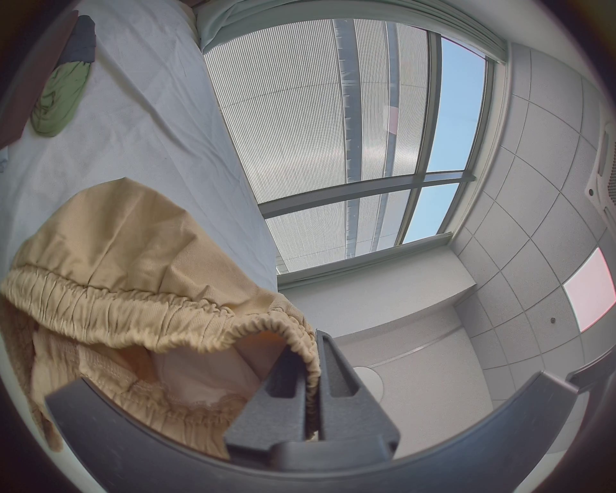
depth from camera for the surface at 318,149 Estimated at 46.2 in.
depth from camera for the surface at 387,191 Estimated at 56.5 in.
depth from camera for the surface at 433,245 Estimated at 85.4 in.
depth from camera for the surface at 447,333 Estimated at 76.8 in.
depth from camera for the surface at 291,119 Estimated at 37.8 in.
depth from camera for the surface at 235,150 Estimated at 40.5 in.
